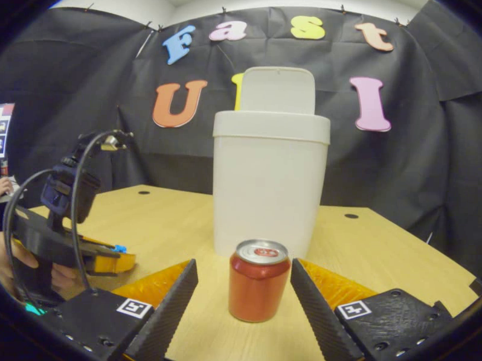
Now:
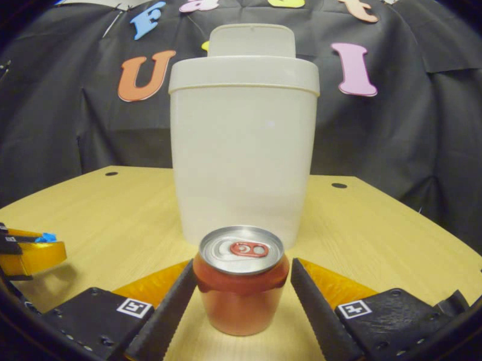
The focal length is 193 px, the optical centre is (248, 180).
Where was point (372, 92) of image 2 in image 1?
[386, 127]
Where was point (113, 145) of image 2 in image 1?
[146, 166]
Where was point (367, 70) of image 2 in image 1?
[382, 105]
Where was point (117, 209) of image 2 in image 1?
[153, 225]
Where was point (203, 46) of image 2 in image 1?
[233, 79]
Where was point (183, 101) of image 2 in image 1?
[223, 146]
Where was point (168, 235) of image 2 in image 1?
[201, 250]
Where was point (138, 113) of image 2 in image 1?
[171, 139]
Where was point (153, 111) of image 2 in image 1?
[185, 139]
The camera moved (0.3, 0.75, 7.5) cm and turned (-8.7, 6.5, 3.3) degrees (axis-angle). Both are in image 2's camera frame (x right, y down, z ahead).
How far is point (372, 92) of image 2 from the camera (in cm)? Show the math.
Match in image 1: (386, 127)
Lens distortion: too large to triangulate
Depth ≈ 54.9 cm
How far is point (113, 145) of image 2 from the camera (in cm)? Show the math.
Match in image 1: (146, 166)
Lens distortion: too large to triangulate
Depth ≈ 76.8 cm
